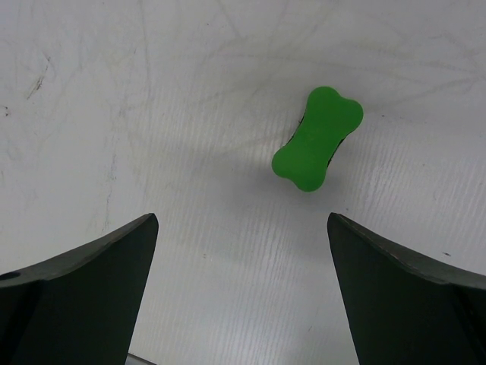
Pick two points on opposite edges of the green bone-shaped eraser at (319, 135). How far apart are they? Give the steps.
Real size ≈ 6.9 cm
Edge pixels: (292, 182), (342, 96)
Size in the image = √((342 - 292)² + (182 - 96)²) = 99 px
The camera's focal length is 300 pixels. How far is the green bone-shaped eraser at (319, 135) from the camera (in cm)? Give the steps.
Distance from the camera = focal length × real size / size in the image = 300 × 6.9 / 99 = 20.9 cm
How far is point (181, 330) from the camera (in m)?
0.277
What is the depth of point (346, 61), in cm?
21.7
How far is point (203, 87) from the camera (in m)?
0.245
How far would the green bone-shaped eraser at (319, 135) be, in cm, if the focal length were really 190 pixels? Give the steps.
Distance from the camera = focal length × real size / size in the image = 190 × 6.9 / 99 = 13.2 cm
